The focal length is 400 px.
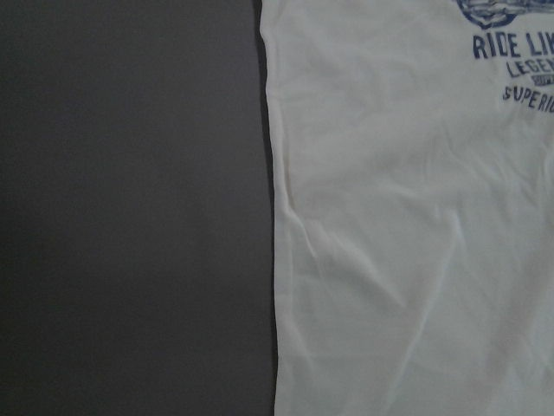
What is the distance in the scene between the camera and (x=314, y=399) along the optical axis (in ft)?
0.730

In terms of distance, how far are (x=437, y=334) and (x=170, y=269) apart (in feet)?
0.532

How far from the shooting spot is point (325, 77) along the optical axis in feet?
0.762

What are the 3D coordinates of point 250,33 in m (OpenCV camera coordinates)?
(-0.015, -0.102, 0.232)

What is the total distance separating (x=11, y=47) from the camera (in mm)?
211

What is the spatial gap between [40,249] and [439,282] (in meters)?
0.224

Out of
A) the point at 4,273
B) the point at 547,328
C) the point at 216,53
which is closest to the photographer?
the point at 4,273

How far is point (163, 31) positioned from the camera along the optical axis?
0.224 metres

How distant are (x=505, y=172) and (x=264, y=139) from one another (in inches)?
5.90

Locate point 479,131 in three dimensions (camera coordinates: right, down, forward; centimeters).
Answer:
(12.4, -4.8, 24.5)

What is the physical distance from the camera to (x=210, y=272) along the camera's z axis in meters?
0.219

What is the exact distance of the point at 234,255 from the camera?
22.2 cm

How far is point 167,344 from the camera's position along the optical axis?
214 millimetres

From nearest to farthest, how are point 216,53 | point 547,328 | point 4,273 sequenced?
point 4,273 → point 216,53 → point 547,328

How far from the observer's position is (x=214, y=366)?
21.7 cm

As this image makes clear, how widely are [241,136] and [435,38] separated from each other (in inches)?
5.32

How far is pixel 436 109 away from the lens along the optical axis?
0.240m

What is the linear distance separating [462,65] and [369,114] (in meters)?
0.071

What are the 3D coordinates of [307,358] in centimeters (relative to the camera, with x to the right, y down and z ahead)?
(1.7, 8.3, 22.5)

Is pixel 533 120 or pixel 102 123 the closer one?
pixel 102 123

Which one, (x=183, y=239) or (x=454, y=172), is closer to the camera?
(x=183, y=239)

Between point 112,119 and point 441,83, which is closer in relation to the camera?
point 112,119
